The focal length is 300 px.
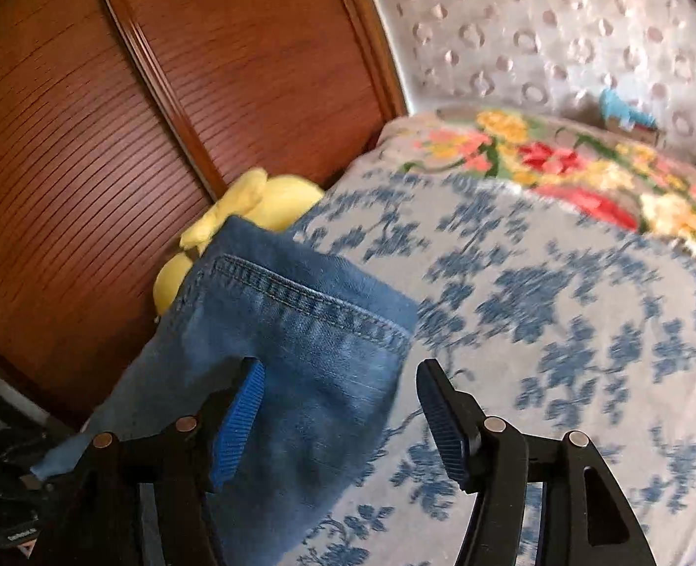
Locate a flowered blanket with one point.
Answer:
(564,159)

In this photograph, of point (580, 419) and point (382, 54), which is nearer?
point (580, 419)

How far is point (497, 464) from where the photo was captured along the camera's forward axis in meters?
0.060

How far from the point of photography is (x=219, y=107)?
487 millimetres

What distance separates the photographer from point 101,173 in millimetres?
381

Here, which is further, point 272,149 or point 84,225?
point 272,149

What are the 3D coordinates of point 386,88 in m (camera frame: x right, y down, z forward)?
(0.124, -0.598, 0.803)

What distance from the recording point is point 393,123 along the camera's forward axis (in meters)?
0.894

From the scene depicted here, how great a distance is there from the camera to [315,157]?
701 millimetres

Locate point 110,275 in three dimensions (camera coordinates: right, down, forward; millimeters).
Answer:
(-444, -19, 451)

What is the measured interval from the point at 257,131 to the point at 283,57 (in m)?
0.196

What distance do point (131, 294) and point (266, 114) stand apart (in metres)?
0.464

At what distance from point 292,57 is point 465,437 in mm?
756

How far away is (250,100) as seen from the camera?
0.528m

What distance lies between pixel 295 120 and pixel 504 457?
2.360 ft

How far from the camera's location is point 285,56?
0.543 m

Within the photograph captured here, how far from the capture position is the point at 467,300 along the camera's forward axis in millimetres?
352

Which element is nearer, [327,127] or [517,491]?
[517,491]
